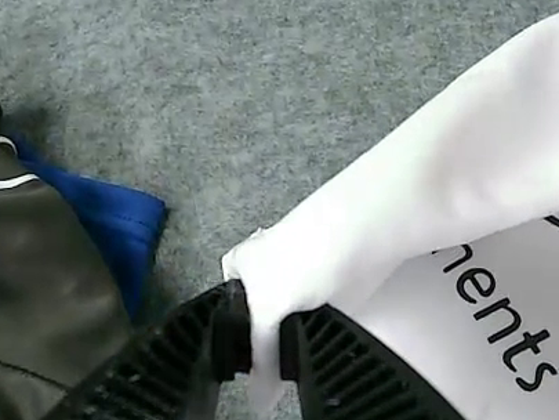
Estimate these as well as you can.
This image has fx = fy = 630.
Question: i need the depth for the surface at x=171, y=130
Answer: Approximately 27.6cm.

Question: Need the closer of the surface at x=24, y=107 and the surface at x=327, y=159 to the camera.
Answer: The surface at x=327, y=159.

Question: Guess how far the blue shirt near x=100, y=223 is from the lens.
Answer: Approximately 25.2cm.

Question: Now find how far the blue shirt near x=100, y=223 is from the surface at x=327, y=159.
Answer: Approximately 9.4cm.

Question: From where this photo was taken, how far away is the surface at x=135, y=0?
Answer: Approximately 30.8cm.

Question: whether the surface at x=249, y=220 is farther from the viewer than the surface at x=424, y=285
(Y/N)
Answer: Y.

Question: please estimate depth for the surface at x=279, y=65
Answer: Approximately 26.8cm.

